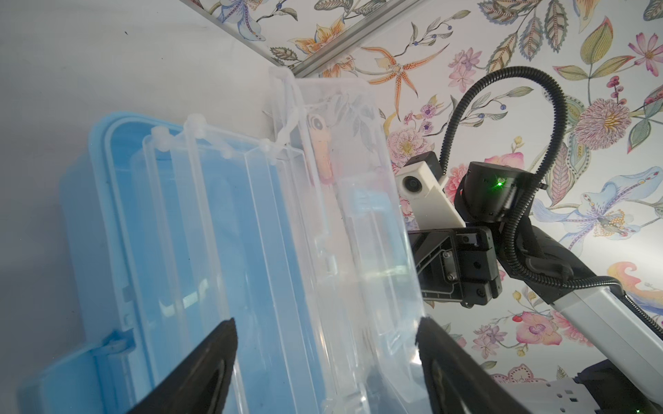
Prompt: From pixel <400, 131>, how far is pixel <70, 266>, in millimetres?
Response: 678 millimetres

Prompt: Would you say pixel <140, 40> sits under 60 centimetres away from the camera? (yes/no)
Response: yes

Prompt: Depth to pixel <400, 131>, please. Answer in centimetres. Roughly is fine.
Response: 67 centimetres

